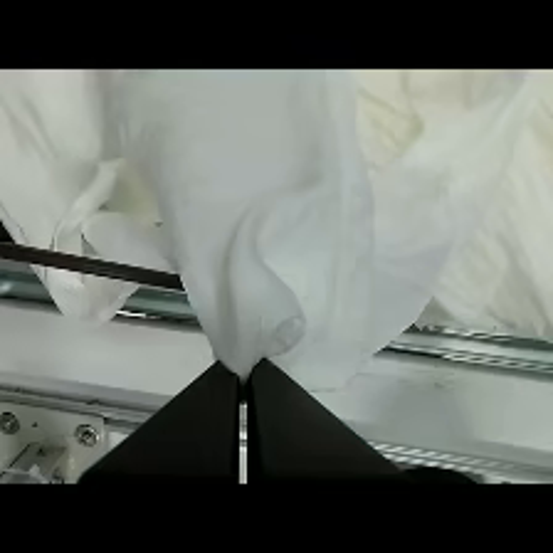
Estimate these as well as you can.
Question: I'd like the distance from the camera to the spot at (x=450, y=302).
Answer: 35.4 centimeters, roughly.

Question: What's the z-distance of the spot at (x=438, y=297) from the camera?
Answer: Approximately 35.4 centimeters.

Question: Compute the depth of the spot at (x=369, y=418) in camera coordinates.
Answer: The camera is 45.5 centimeters from the spot at (x=369, y=418).

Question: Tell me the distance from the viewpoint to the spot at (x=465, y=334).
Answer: I'd say 42.4 centimeters.

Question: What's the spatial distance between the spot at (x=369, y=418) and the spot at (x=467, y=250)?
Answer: That's roughly 17.1 centimeters.

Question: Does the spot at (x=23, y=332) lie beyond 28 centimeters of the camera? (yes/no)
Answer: Yes.

